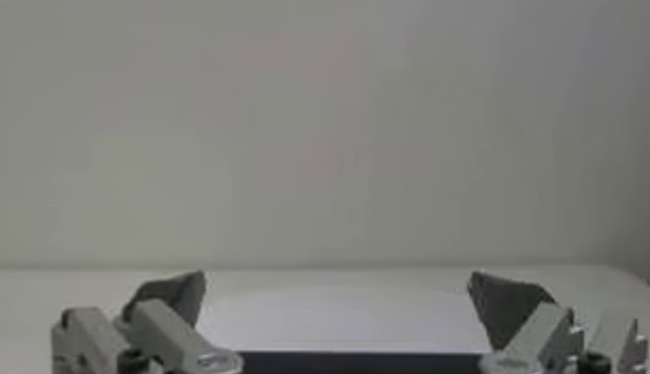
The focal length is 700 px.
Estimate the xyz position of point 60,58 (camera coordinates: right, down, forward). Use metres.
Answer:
(-0.243, -0.118, 0.623)

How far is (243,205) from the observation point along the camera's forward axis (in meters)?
0.66

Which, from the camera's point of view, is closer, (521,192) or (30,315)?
(30,315)

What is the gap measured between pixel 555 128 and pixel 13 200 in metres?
0.51

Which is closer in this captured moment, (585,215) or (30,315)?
(30,315)

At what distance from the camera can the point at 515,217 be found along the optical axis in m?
0.67

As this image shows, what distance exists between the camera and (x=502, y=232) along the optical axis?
676mm

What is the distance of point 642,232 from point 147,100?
48.8 centimetres

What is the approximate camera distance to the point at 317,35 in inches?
24.71

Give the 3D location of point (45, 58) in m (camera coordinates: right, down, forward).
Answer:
(-0.257, -0.118, 0.623)

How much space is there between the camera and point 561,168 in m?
0.67

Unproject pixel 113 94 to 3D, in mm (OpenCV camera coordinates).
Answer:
(-195, -86, 632)

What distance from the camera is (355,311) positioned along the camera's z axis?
0.51 metres

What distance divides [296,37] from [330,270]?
222 mm

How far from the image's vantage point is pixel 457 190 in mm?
665

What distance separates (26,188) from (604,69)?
0.55m

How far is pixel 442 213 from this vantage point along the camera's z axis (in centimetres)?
66.9

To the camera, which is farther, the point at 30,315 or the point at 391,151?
the point at 391,151

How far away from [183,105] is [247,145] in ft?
0.23

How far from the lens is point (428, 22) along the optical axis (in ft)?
2.06

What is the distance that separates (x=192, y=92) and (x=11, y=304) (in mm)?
236
